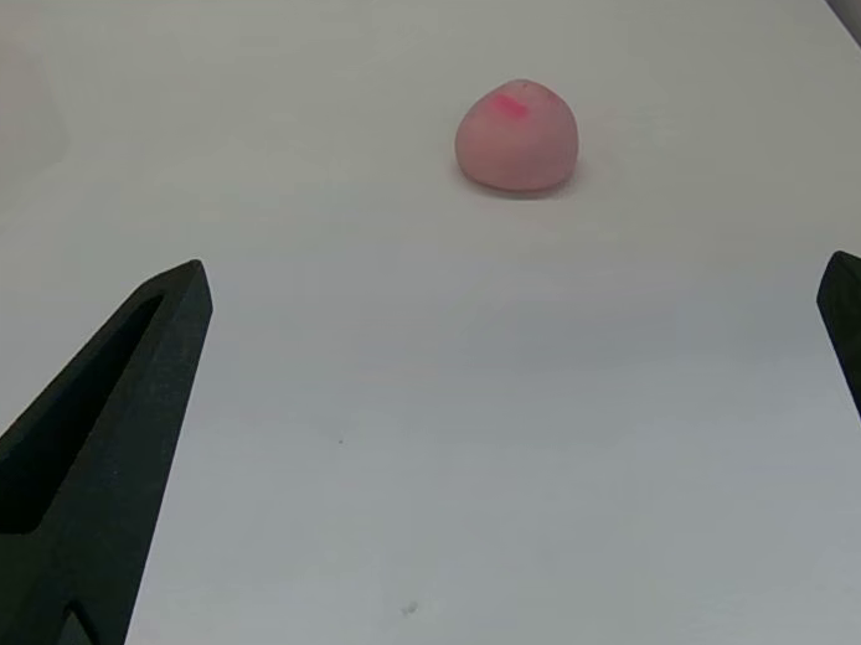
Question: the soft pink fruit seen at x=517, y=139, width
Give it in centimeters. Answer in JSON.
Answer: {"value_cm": 6.1}

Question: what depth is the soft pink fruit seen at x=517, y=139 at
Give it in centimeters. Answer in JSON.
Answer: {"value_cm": 39.8}

